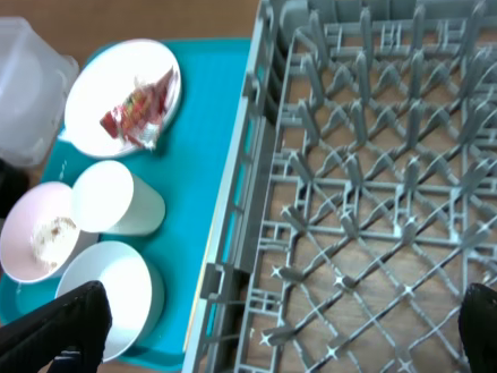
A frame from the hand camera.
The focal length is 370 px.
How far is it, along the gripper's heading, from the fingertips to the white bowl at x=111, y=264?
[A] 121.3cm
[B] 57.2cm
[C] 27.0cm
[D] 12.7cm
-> [C] 27.0cm
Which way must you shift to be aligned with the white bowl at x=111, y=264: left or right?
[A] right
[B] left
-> [B] left
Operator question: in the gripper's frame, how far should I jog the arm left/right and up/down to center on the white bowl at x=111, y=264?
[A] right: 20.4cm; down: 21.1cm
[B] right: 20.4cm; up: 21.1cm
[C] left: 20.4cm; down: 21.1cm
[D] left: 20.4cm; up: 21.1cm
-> [C] left: 20.4cm; down: 21.1cm
